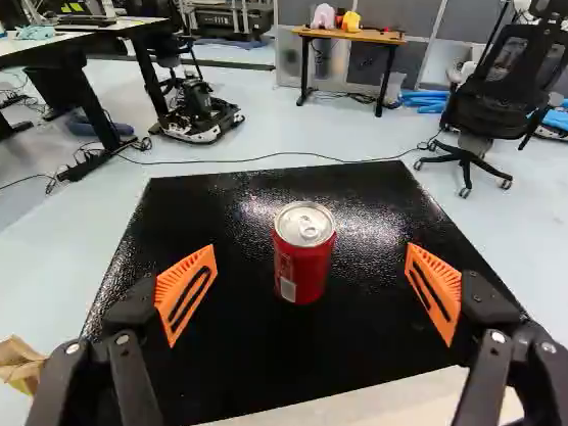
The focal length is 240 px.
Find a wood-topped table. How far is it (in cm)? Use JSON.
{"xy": [355, 35], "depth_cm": 215.5}
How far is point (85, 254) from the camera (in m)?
1.188
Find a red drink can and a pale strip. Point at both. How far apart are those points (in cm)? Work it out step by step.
Red drink can: pixel (303, 254), depth: about 20.7 cm
Pale strip: pixel (360, 404), depth: about 20.2 cm
Gap across the image: about 13.3 cm
Depth gap = 20.7 - 20.2 = 0.5 cm
Total distance = sqrt(gap across the image^2 + depth gap^2) = sqrt(13.3^2 + 0.5^2) = 13.3 cm
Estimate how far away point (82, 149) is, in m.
1.813
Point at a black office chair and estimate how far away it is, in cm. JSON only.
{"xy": [513, 77], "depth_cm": 130.8}
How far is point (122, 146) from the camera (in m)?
1.844
